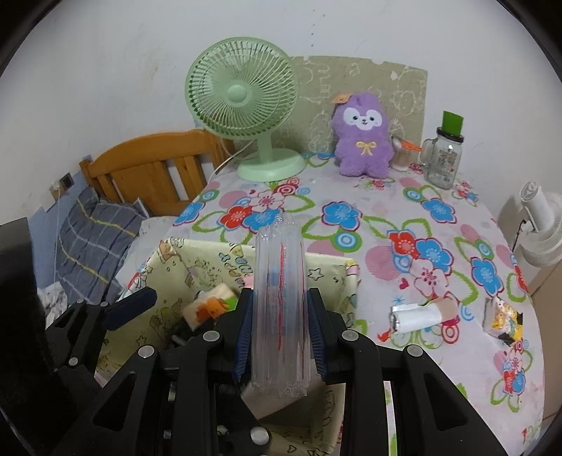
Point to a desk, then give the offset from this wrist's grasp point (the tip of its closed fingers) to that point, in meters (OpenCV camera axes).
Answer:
[439, 225], offset (0.294, -0.065, 0.188)

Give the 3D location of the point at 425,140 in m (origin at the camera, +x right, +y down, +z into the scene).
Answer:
(0.369, -0.252, 0.409)

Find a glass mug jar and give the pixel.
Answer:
(444,158)

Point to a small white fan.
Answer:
[541,225]

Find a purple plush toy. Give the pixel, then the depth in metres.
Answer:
(364, 140), 0.409 metres

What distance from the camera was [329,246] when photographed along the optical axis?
0.31 meters

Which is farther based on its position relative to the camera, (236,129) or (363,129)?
(363,129)

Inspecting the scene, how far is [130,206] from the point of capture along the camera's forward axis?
78.7cm

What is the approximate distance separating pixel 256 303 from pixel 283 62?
37.7 cm

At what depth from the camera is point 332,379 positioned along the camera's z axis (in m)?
0.07

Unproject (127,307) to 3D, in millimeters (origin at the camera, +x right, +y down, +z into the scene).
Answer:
(-113, 50, 127)

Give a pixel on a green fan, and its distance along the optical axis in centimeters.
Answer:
(246,102), 31.9 centimeters

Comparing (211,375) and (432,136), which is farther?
(432,136)

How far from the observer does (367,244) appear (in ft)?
1.01

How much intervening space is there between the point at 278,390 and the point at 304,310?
4.8 centimetres

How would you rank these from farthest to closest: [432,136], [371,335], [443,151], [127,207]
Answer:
[127,207], [432,136], [443,151], [371,335]

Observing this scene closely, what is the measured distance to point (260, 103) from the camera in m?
0.33

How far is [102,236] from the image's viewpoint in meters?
0.66

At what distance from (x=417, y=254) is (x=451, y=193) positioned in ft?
0.87

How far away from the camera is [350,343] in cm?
7.2

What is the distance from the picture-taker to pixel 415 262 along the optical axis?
26.9 centimetres

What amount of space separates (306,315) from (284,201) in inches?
12.83
